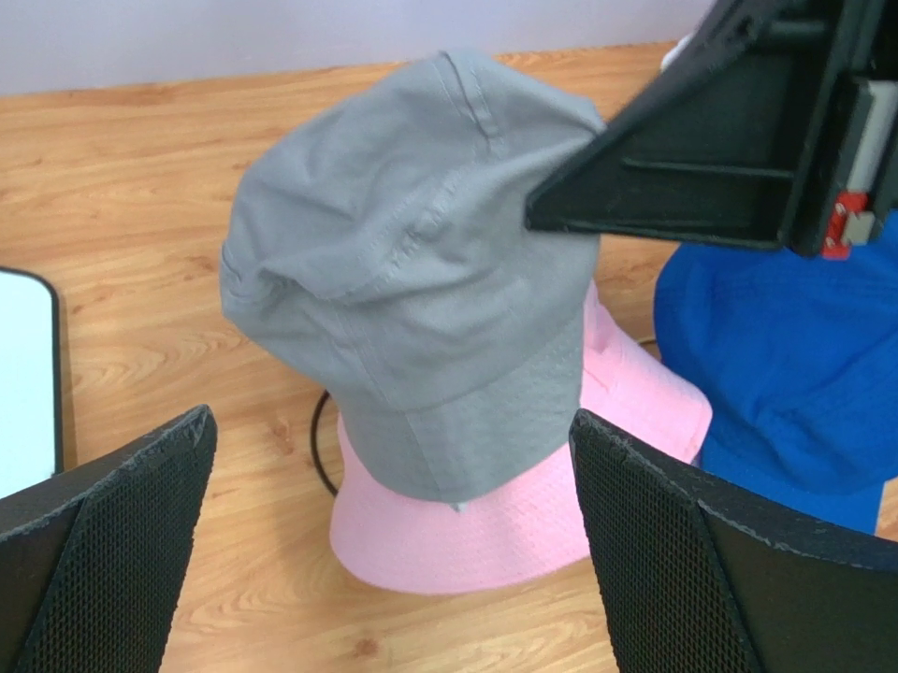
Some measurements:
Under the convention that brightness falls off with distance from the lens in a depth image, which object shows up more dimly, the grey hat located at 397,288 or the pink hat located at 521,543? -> The pink hat
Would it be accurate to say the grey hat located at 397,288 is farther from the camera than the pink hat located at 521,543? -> No
